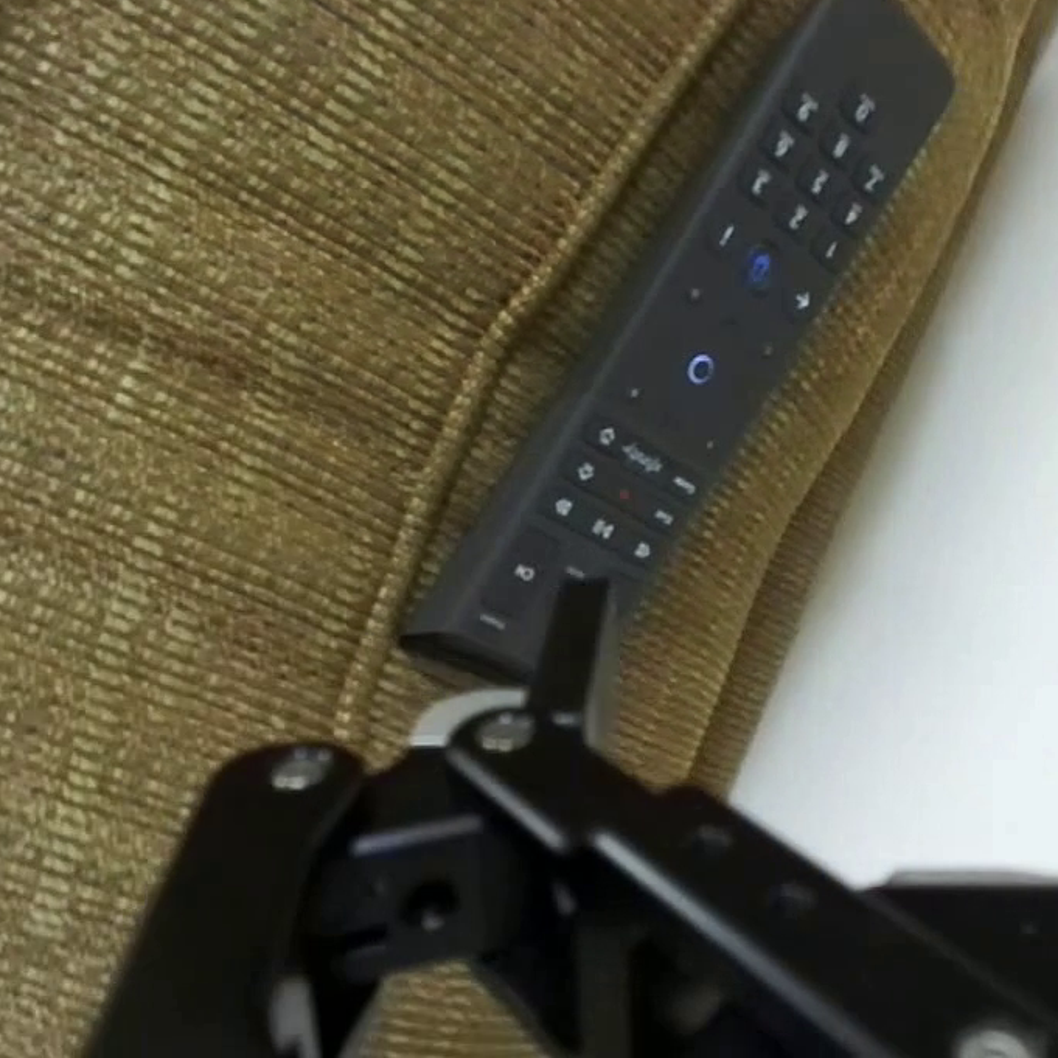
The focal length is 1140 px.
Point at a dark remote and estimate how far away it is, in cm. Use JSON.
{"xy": [726, 291], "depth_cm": 26.0}
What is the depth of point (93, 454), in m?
0.225
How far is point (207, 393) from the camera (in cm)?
23.1
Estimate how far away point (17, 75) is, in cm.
21.9
